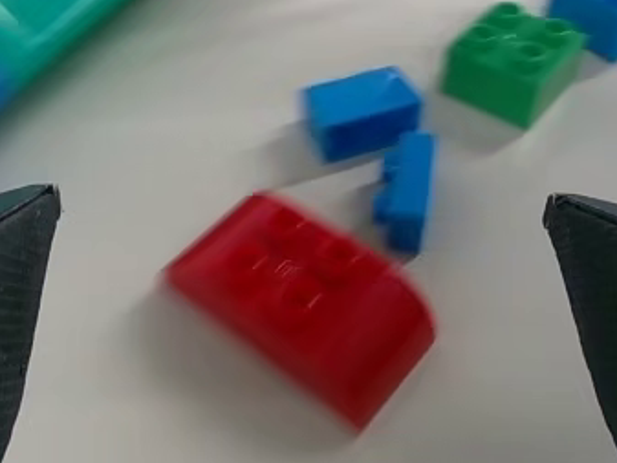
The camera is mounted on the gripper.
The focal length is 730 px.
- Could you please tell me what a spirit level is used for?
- Checking that surfaces are level
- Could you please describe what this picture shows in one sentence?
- Several toy building blocks in red, blue and green lie on a pale surface between the dark fingers of a gripper, with a green object in the upper left corner.
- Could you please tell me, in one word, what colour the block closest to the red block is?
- Blue
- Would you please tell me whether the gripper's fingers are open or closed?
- The gripper's fingers are open.
- The spot at (372, 449) is how far from the red block at (301, 304)? Measure in centimeters. Reply in plain English.
- The red block at (301, 304) and the spot at (372, 449) sit about 3.3 centimeters from each other.
